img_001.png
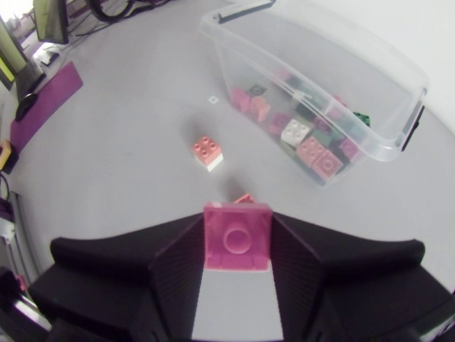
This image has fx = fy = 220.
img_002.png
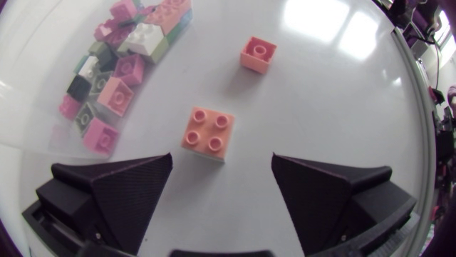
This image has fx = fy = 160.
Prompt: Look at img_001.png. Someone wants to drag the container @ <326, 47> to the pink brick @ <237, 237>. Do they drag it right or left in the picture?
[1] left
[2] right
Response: [1]

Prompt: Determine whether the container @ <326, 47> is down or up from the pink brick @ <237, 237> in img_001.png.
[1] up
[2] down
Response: [1]

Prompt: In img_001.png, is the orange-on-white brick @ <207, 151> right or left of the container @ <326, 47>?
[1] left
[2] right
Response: [1]

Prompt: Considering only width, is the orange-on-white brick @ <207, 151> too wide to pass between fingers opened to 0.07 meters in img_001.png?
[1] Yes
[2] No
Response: [2]

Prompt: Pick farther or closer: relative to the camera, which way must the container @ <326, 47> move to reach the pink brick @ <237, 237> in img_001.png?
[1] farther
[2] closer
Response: [2]

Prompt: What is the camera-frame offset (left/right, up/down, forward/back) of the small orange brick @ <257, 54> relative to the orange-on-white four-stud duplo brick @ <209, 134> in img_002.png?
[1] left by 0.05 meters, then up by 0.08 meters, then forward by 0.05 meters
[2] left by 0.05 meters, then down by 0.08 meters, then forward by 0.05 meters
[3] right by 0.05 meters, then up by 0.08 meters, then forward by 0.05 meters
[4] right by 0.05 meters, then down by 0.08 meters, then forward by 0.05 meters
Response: [3]

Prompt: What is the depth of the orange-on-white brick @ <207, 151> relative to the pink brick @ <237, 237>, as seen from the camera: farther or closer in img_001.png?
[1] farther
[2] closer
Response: [1]

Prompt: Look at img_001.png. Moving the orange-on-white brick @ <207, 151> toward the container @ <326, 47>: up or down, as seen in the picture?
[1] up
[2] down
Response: [1]

